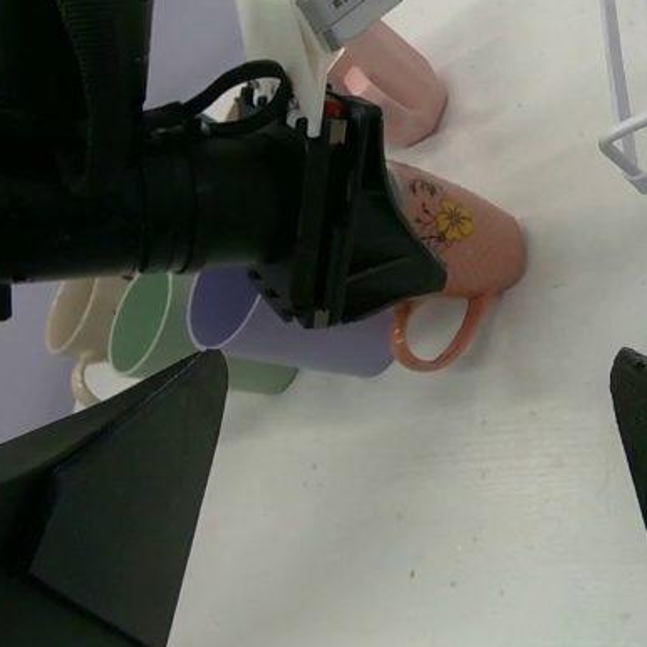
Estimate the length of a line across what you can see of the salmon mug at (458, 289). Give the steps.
Actual size ≈ 10.3 cm
Edges: (456, 185), (460, 356)
Size in the image = √((460 - 456)² + (356 - 185)²) = 171 px
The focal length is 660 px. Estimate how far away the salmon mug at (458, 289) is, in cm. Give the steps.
Depth = focal length · actual size / size in the image = 660 · 10.3 / 171 = 39.8 cm
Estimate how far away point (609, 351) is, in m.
0.358
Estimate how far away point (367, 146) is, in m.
0.272
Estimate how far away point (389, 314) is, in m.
0.458
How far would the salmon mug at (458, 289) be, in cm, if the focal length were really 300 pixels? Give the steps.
Depth = focal length · actual size / size in the image = 300 · 10.3 / 171 = 18.1 cm
